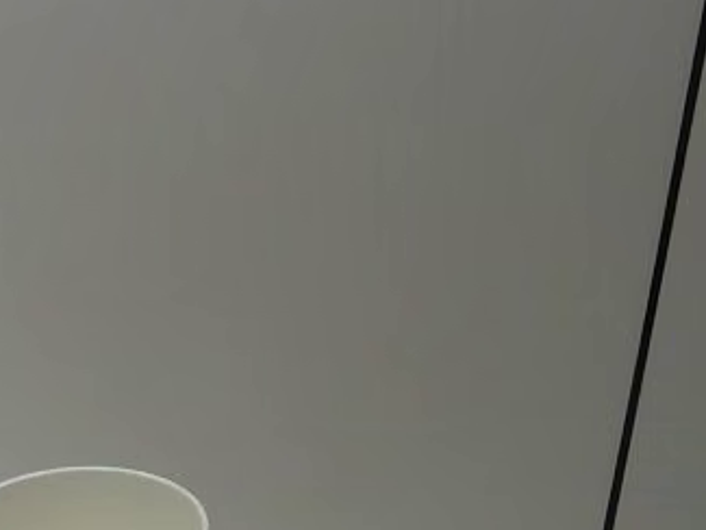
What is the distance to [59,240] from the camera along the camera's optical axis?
421 mm

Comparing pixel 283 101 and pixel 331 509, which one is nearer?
pixel 283 101

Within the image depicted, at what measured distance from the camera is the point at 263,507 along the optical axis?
0.443 metres

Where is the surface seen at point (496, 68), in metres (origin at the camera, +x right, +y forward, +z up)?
(0.058, 0.380, 0.080)

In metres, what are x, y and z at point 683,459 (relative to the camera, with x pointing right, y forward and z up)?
(0.151, 0.412, -0.091)

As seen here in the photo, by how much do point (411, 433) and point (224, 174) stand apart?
15.5 centimetres

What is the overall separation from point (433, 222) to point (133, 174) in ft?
0.468

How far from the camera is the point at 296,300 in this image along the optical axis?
414mm

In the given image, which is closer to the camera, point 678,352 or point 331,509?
point 678,352

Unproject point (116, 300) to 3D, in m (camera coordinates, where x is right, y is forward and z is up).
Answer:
(-0.120, 0.425, -0.018)

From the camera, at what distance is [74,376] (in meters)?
0.438

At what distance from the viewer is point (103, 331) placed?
430mm

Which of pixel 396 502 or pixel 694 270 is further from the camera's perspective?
pixel 396 502

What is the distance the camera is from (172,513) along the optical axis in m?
0.294

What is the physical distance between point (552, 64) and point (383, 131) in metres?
0.073

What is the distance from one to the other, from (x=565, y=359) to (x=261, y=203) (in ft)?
0.515

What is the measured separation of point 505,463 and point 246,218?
17.2cm

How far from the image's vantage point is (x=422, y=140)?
1.280 feet

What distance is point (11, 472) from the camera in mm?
456

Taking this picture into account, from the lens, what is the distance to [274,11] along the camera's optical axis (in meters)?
0.384

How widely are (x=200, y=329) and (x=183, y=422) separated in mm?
54
